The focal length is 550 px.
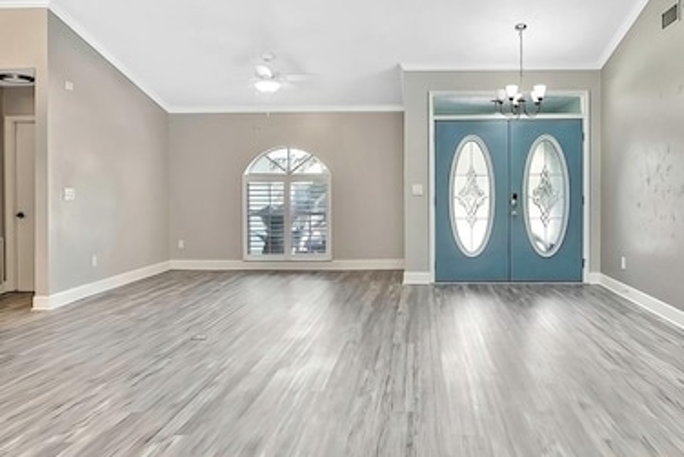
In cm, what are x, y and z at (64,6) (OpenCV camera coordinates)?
(-299, -242, 609)

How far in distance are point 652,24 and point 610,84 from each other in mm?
1353

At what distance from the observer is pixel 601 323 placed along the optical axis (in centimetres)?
502

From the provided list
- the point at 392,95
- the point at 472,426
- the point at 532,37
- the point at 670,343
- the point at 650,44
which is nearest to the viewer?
the point at 472,426

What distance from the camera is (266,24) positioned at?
6.48 m

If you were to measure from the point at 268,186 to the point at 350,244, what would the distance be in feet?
5.48

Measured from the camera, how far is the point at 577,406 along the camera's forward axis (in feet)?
10.1

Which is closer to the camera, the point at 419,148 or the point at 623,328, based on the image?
the point at 623,328

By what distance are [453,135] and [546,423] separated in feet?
16.8

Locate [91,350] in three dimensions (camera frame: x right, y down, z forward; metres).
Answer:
(-1.95, 0.95, 4.49)

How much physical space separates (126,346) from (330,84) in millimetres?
4889

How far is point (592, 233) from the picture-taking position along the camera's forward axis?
7.12 meters

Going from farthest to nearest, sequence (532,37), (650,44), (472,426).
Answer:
(532,37), (650,44), (472,426)

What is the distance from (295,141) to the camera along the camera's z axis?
9088mm

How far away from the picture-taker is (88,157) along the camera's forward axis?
271 inches

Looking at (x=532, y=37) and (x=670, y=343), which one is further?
(x=532, y=37)

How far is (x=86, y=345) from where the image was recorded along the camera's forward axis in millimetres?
4655

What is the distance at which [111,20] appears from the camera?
254 inches

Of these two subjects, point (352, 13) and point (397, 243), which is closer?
point (352, 13)

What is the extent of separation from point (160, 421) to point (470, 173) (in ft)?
17.9

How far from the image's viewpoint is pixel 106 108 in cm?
728

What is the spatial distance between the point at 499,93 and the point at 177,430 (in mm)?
5819

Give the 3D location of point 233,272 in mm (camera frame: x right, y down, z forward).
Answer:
(-1716, 688, 9006)
